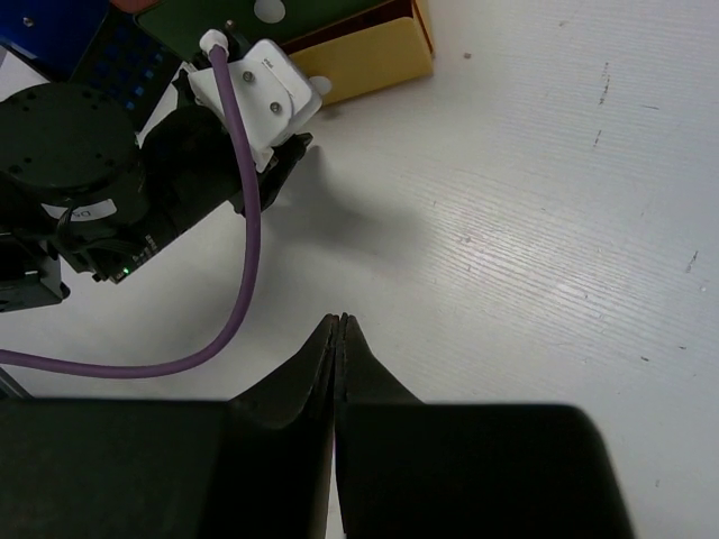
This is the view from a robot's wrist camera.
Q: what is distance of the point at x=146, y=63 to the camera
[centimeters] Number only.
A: 48
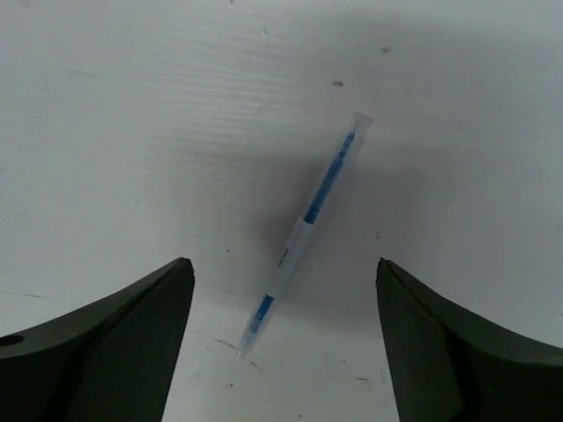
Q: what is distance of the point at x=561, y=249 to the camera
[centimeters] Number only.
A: 19
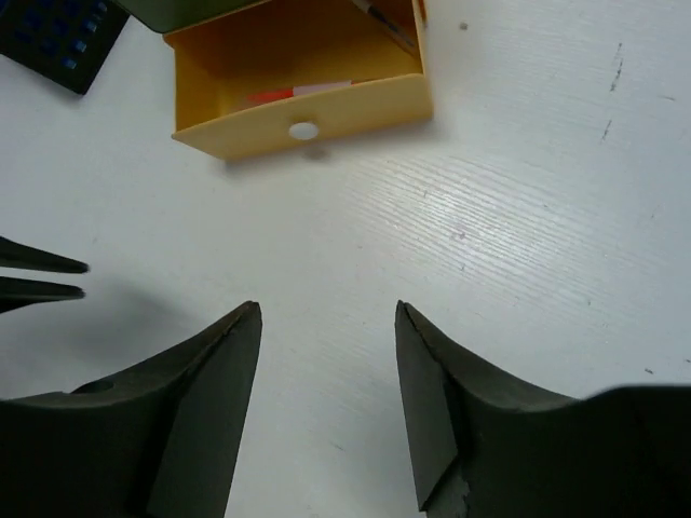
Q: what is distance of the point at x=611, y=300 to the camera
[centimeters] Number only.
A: 26
